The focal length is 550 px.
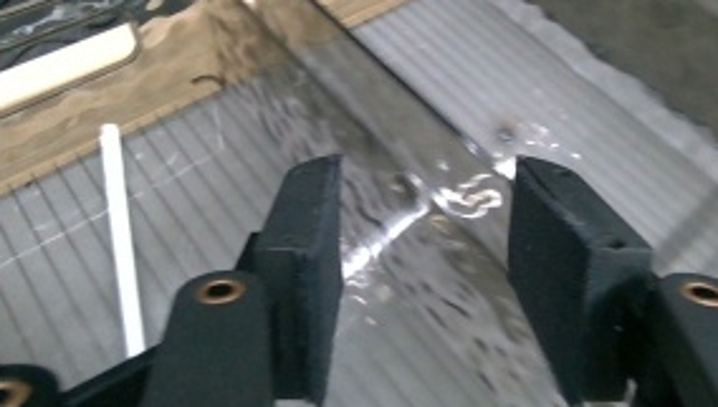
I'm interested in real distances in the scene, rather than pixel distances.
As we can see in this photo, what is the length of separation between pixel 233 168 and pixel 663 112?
0.776 feet

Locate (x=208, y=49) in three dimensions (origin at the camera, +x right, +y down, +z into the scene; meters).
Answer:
(-0.075, -0.077, 0.270)

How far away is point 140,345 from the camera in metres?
0.218

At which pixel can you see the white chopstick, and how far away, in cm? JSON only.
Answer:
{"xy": [120, 238], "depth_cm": 23.7}

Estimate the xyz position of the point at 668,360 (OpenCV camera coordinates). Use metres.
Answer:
(0.035, 0.018, 0.062)

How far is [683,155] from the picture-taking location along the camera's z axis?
29.3 centimetres

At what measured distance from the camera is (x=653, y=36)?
280 millimetres

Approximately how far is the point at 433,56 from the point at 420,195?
15.9 cm

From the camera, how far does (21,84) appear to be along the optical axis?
0.228 metres

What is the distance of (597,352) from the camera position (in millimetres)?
75

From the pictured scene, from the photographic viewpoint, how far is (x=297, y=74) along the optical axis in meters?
0.211

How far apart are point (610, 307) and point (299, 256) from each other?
0.137 ft

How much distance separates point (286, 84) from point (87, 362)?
0.436ft

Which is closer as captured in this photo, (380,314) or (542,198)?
(542,198)

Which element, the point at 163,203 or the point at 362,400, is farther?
the point at 163,203

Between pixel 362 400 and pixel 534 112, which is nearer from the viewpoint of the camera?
pixel 362 400

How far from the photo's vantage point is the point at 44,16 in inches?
8.38

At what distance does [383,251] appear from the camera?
9.28 inches
